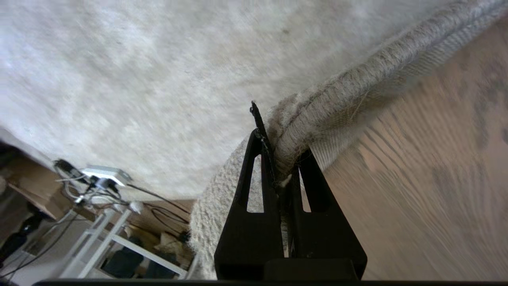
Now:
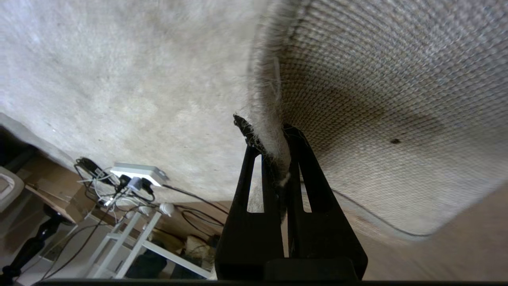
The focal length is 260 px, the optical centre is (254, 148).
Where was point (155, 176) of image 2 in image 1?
[119, 177]
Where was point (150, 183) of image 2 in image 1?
[115, 183]
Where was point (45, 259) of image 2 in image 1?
[28, 254]
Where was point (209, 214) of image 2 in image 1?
[174, 212]
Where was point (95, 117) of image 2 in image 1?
[64, 126]
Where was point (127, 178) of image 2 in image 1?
[96, 178]
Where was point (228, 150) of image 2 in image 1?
[168, 158]
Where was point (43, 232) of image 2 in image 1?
[25, 228]
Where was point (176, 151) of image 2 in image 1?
[132, 156]
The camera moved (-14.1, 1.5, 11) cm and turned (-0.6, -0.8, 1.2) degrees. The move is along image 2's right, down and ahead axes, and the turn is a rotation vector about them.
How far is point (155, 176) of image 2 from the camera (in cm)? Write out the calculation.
Same point in image 1: (119, 177)
Lens distortion: small
With the camera's turn undone = (119, 177) rotated by (0.6, 0.8, -1.2) degrees = (124, 177)
Disparity in x = 124 - 155 = -31 px
Pixels from centre = 124 - 254 = -130 px
Depth = (focal length × move right - pixels from centre × move ahead) / disparity = (260 × (-14.1) - (-130) × 11) / (-31) = (-3666 - (-1430)) / (-31) = -2236 / (-31) = 72.1 cm
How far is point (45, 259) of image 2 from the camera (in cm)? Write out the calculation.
Same point in image 1: (28, 254)
Lens distortion: small
With the camera's turn undone = (28, 254) rotated by (0.6, 0.8, -1.2) degrees = (37, 254)
Disparity in x = 37 - 45 = -8 px, too small to triangulate
Depth ≈ 149.2 cm
